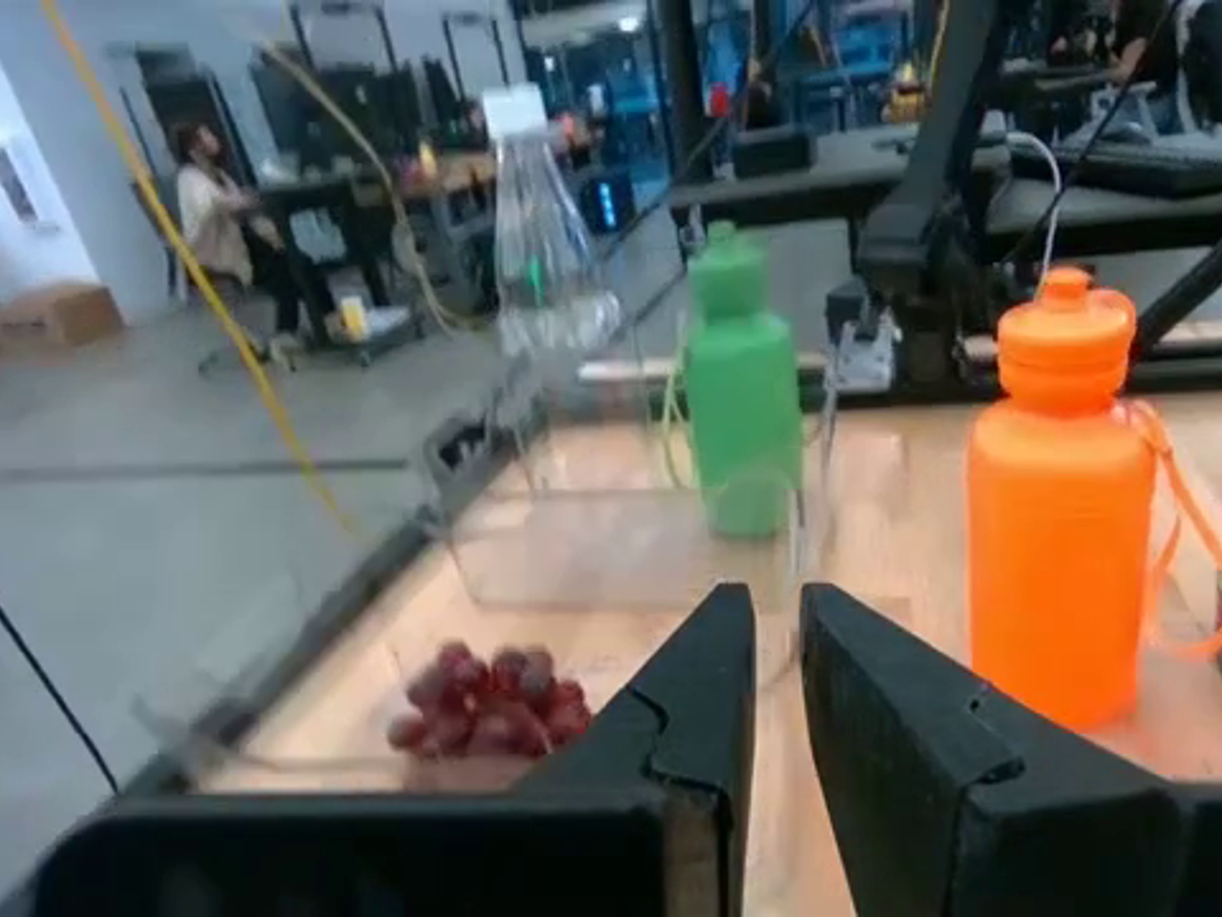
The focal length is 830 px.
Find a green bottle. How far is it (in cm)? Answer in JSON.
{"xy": [742, 383], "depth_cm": 49.6}
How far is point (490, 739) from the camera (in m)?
0.346
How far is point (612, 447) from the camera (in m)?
0.518
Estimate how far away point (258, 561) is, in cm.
249.9
